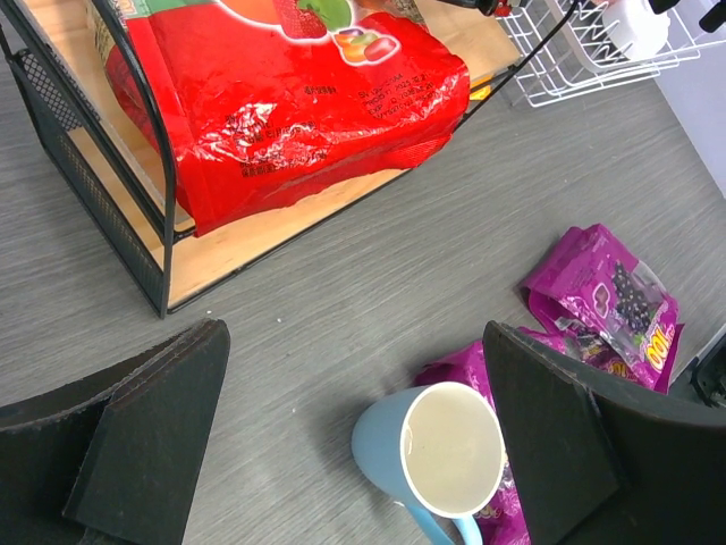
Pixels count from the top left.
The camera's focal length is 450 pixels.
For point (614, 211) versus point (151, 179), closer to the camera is point (151, 179).
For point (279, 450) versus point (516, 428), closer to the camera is point (516, 428).
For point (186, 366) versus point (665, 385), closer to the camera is point (186, 366).
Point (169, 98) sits 143 mm from the camera.
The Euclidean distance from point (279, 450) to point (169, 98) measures 273 mm.
